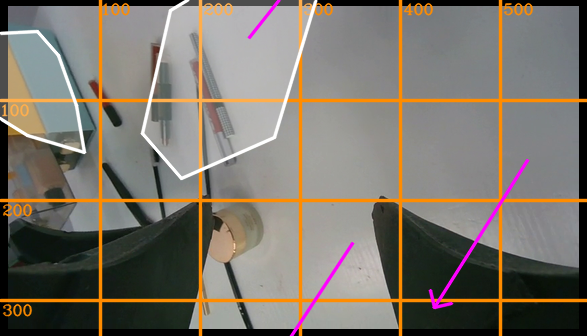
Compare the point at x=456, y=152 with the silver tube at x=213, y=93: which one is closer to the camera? The point at x=456, y=152 sits closer.
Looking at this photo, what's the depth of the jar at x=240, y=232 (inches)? Depth: 12.2 in.
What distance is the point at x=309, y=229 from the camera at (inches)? Somewhere near 11.7 in.
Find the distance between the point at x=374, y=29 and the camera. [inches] 8.9 in from the camera.
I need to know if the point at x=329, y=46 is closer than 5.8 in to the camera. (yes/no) no
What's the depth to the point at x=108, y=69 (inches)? 18.6 in or so.
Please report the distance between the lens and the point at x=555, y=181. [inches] Maybe 7.1 in.
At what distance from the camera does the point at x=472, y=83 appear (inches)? Close to 7.7 in.
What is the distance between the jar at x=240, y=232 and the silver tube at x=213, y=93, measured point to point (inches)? 6.3 in or so.
